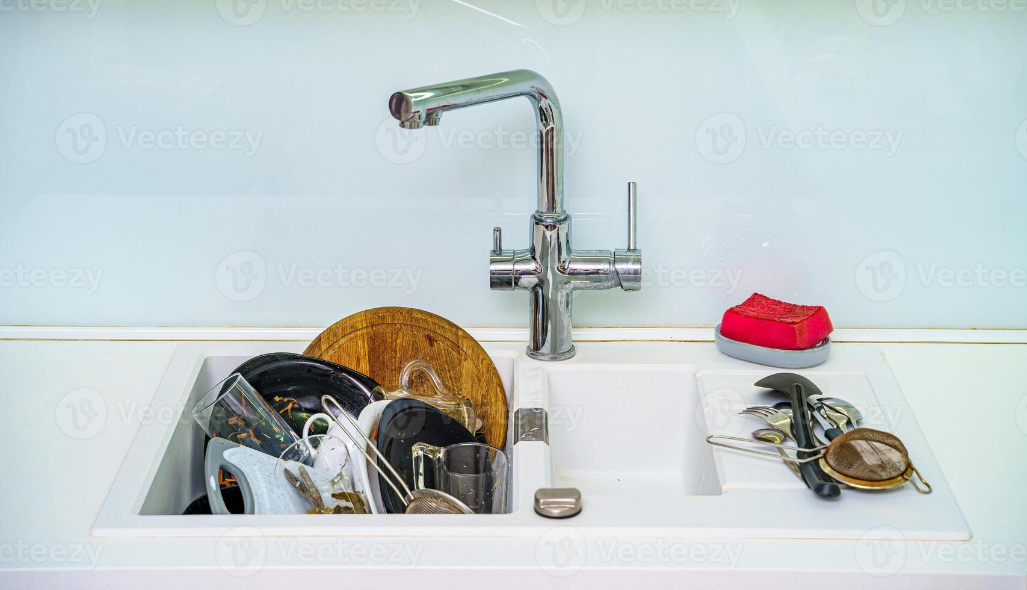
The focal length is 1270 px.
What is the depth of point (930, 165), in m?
1.329
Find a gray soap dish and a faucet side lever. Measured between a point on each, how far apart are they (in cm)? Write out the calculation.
Gray soap dish: pixel (774, 353), depth ≈ 128.9 cm
Faucet side lever: pixel (632, 252), depth ≈ 127.6 cm
Gap in the image plane ≈ 17.8 cm
Depth gap = 128.9 − 127.6 = 1.3 cm
Straight-line distance = √(gap in the image plane² + depth gap²) = √(17.8² + 1.3²) = 17.8 cm
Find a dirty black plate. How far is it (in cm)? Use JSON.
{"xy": [306, 386], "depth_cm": 122.2}
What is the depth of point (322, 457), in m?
1.126
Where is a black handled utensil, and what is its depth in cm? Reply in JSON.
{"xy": [802, 428], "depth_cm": 115.4}
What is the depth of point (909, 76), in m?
1.301
